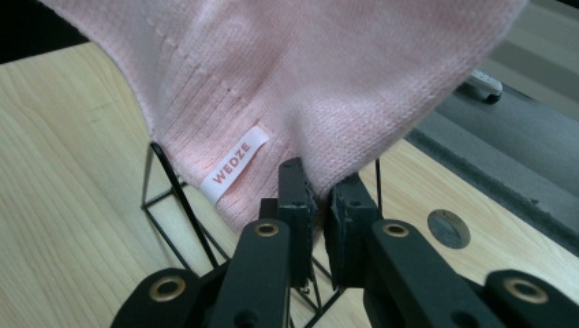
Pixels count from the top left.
[INFO] pixel (217, 118)/the round hole plug at (448, 228) farther from lens: the round hole plug at (448, 228)
[INFO] pixel (535, 58)/pixel (179, 97) farther from lens: pixel (535, 58)
[INFO] pixel (109, 22)/pixel (535, 207) farther from lens: pixel (535, 207)
[INFO] pixel (120, 28)/pixel (219, 241) farther from lens: pixel (219, 241)
[INFO] spatial distance pixel (179, 97) to the round hole plug at (448, 228): 32.4 cm
[INFO] pixel (217, 118) to pixel (120, 28) straight line: 5.4 cm
[INFO] straight-line distance pixel (219, 241) to pixel (535, 207): 135.0 cm
